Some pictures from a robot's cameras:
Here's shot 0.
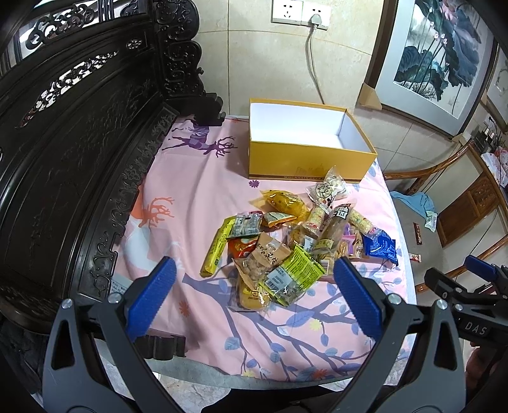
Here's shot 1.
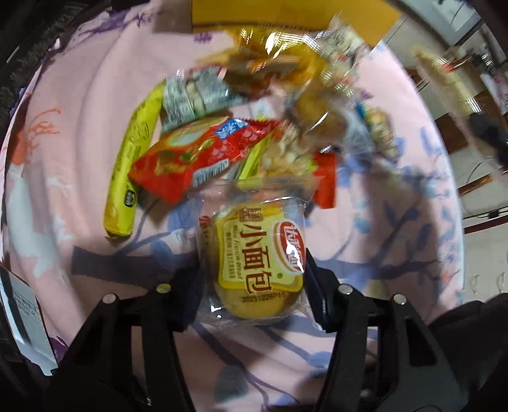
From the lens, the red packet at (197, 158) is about 10.1 cm away.
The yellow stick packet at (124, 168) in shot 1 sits 11.4 cm from the camera.
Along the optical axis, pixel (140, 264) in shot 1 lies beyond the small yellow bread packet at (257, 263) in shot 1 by 3.0 cm.
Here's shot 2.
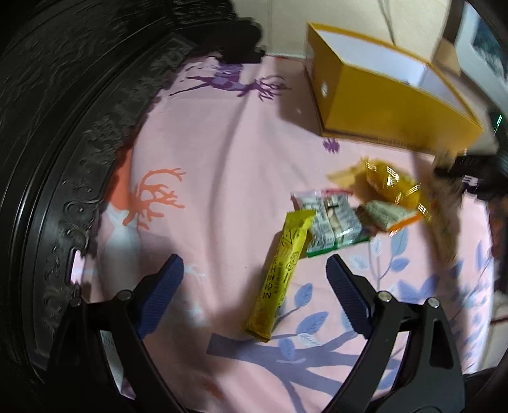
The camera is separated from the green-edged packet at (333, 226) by 18.8 cm.
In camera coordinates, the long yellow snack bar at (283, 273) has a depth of 16.5 cm.
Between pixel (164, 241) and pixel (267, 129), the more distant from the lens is pixel (267, 129).
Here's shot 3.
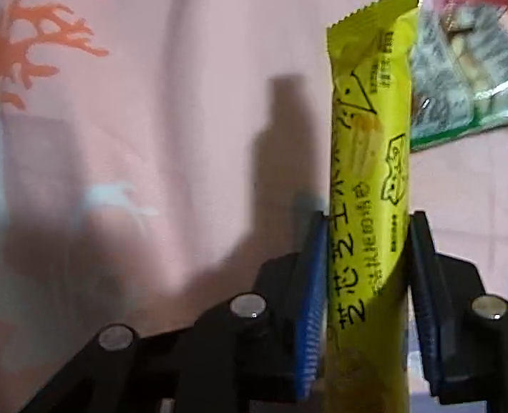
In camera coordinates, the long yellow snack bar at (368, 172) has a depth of 10.8 cm.
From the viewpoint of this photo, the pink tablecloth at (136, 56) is 19.8 cm away.
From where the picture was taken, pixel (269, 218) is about 17.6 cm away.
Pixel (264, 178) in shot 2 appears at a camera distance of 23.4 cm.
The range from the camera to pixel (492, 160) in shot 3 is 16.7 cm.
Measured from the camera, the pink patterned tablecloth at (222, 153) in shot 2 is 25.2 cm away.
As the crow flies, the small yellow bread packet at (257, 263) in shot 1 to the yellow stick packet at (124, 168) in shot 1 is 11.0 cm.
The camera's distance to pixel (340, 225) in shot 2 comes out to 18.8 cm.
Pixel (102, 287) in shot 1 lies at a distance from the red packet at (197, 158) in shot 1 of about 13.0 cm.
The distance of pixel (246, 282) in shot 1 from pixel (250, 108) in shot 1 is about 14.7 cm.
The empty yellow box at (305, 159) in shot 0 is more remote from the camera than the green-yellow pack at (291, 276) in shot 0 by 11.8 cm.
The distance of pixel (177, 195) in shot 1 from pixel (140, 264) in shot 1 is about 6.9 cm.
